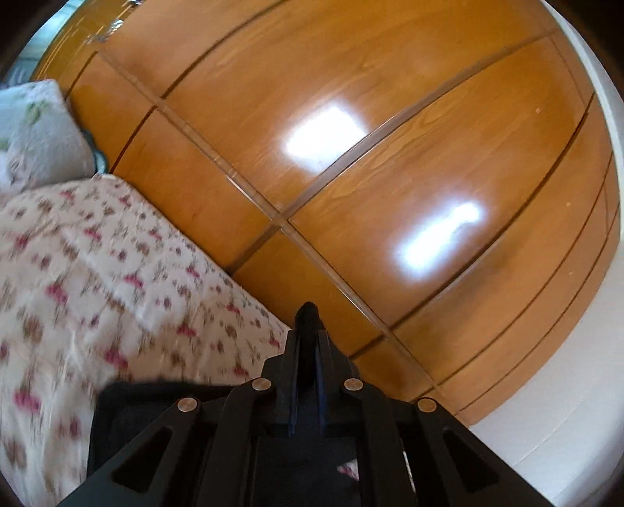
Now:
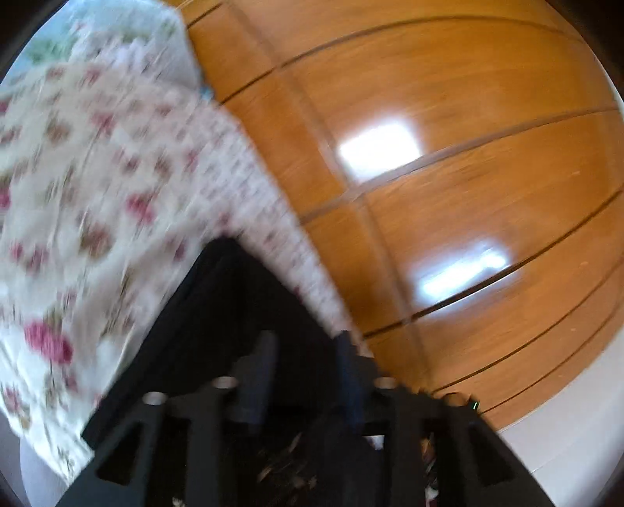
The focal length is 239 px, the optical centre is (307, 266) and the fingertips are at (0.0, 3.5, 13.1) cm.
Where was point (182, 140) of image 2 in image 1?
[47, 268]
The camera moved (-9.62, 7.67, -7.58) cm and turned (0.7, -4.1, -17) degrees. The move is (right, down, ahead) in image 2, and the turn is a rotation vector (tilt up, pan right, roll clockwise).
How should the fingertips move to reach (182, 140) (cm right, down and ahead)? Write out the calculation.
Same point in image 1: (47, 268)
Lens distortion: too large to triangulate
Depth ≈ 23.0 cm
Right of the camera ≈ -15.1 cm
Down from the camera ≈ -15.2 cm
Offset = (right, down, depth) − fingertips = (-15.1, -15.2, 23.0) − (0.0, 3.5, 13.1) = (-15.1, -18.7, 9.9) cm
Between the fingers? no
